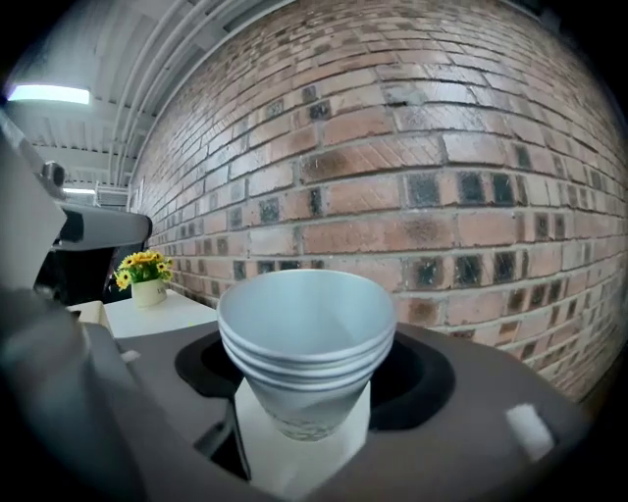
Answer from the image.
**Question:** I want to know how far the point at 304,149 is from the camera. (in inches) Number only.
**Answer:** 9.1

**Question:** Which has the larger depth value, the point at 325,184 or the point at 257,246?
**Answer:** point at 257,246

**Question:** Can you tell how far the point at 426,233 is from the camera? (in inches) Number only.
**Answer:** 6.8

**Question:** Give me the range from the camera to the point at 409,234. (in inches) Number only.
**Answer:** 7.1

**Question:** Depth to the point at 260,159, please. (in inches) Number only.
**Answer:** 10.6

**Question:** How far away does the point at 230,171 sit from the point where this was shot? (in inches) Number only.
**Answer:** 12.1

